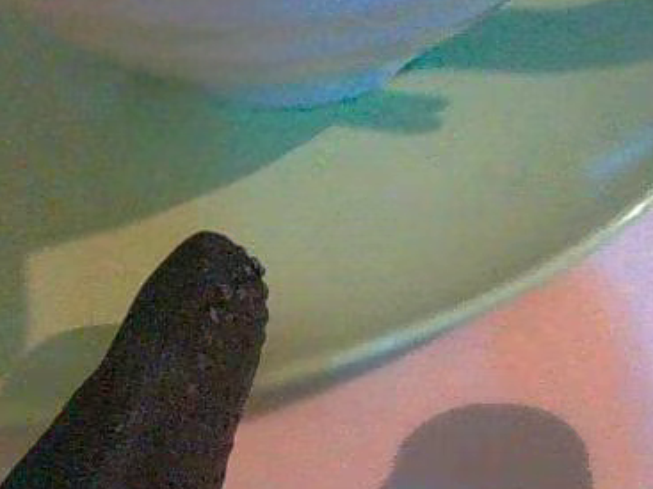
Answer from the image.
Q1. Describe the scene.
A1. A dark, rounded gripper finger reaches in from the lower left over a pale yellow-green surface with a shiny curved rim, which looks like a plate. A pale, rounded object is partly visible at the top, and the surface beyond the rim is pinkish. Several soft shadows fall across the scene, and the image is grainy.

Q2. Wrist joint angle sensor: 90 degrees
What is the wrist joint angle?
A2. 90 degrees.

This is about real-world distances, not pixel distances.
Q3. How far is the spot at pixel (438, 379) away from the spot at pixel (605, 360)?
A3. 3.1 centimetres

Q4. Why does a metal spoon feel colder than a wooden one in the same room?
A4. Metal conducts heat away from your hand faster than wood does.

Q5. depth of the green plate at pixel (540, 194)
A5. 14.4 centimetres

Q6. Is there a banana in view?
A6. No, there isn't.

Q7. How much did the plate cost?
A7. The photo doesn't show what the plate cost, so I can't tell.

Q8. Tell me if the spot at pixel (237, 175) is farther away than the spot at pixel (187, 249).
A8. yes

